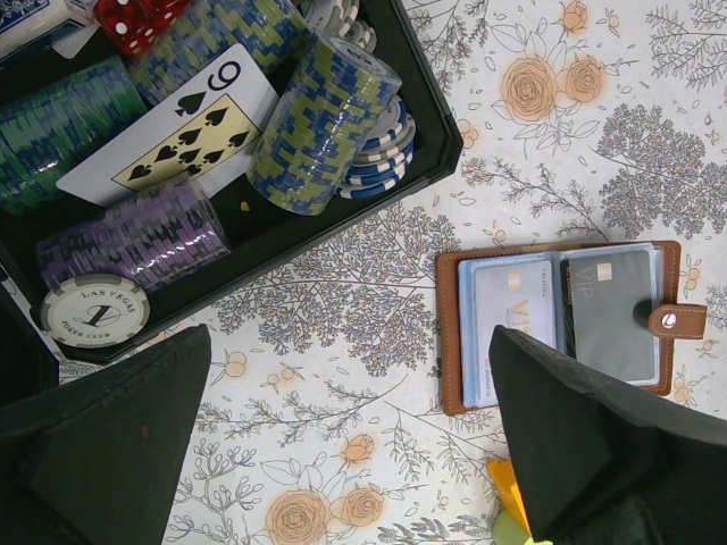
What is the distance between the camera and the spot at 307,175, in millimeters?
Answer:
Looks like 201 millimeters.
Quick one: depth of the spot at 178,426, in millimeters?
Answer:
The camera is 121 millimeters from the spot at 178,426.
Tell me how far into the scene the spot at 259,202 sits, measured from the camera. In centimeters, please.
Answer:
Looks like 24.1 centimeters.
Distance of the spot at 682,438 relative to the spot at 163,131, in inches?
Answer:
Roughly 7.4 inches.
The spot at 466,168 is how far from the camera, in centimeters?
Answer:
Approximately 30.2 centimeters.
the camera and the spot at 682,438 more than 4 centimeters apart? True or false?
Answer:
true
